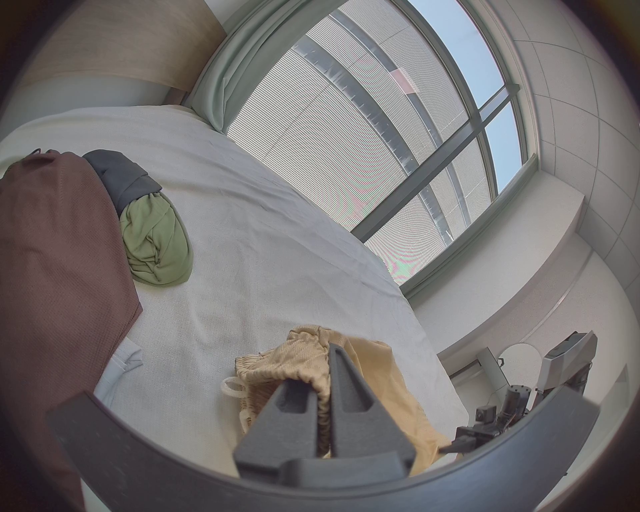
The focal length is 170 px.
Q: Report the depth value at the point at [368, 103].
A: Roughly 35.4 inches.
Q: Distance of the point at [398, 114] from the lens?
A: Roughly 38.0 inches.
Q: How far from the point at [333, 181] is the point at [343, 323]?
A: Roughly 43.1 inches.
